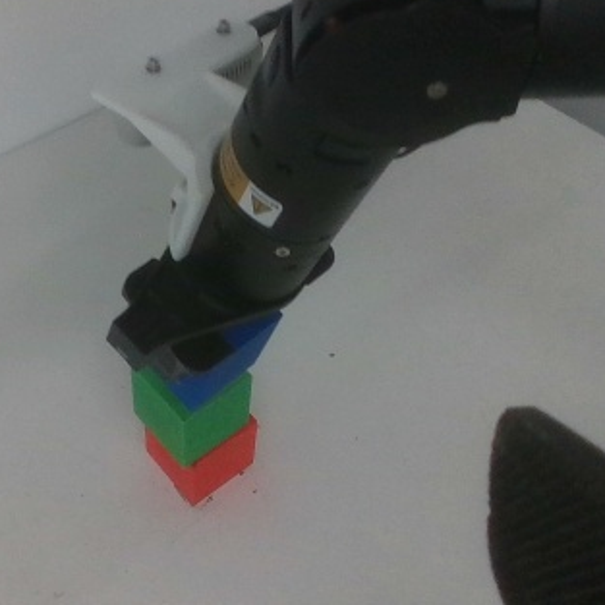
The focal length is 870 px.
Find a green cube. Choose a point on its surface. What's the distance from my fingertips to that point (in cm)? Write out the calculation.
Where the fingertips would meet: pixel (221, 485), depth ≈ 11.9 cm
Green cube: pixel (190, 432), depth ≈ 49.0 cm
Forward = object depth − fingertip depth = 49.0 − 11.9 = 37.1 cm
Right of the fingertips ≈ -0.5 cm
Down from the fingertips ≈ 6.7 cm
Total distance = √(forward² + right² + down²) = √(37.1² + (-0.5)² + 6.7²) = 37.7 cm
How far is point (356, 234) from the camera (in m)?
0.718
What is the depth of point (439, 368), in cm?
62.5
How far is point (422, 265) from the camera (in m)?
0.694
